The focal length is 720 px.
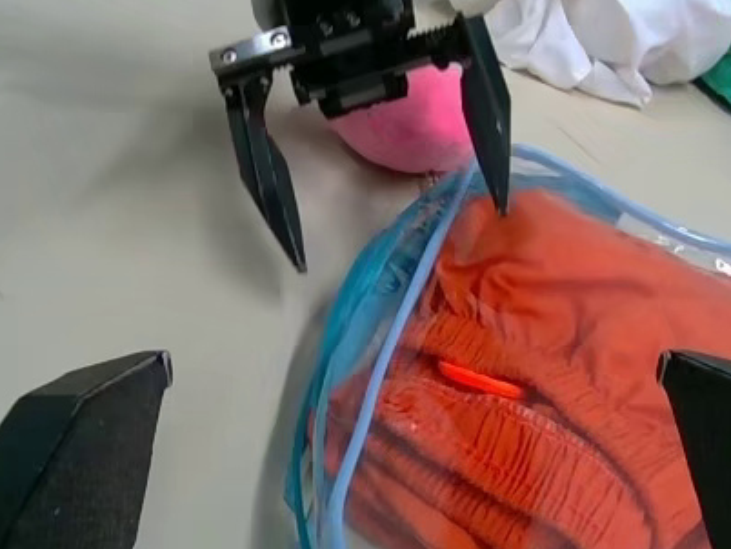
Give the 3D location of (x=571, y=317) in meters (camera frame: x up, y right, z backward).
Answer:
(-0.015, 0.073, -0.255)

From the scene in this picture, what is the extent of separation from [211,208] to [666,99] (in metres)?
0.470

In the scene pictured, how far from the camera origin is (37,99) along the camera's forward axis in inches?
12.77

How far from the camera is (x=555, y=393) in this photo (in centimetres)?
22.8

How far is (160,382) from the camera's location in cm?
9.9

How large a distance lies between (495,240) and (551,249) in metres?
0.021

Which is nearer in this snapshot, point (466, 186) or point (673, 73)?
point (466, 186)

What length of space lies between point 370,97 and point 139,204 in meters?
0.102

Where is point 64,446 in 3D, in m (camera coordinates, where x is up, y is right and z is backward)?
(-0.016, -0.028, -0.067)

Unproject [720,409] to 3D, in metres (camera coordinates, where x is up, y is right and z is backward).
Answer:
(-0.016, 0.043, -0.086)

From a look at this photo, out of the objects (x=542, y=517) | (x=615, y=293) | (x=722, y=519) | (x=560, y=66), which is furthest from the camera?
(x=560, y=66)

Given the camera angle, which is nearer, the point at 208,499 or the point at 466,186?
the point at 208,499

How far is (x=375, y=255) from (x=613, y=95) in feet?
1.252

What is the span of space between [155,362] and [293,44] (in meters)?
0.184

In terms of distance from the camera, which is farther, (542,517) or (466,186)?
(466,186)

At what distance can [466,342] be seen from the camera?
241 millimetres

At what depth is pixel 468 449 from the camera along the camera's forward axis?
0.209m

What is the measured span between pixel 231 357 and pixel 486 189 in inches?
4.89

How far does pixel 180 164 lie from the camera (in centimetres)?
32.0

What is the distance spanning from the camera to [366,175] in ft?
1.168

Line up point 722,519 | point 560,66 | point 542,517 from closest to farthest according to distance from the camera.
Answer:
point 722,519 → point 542,517 → point 560,66

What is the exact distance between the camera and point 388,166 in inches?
14.04

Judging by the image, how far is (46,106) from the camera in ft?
1.055
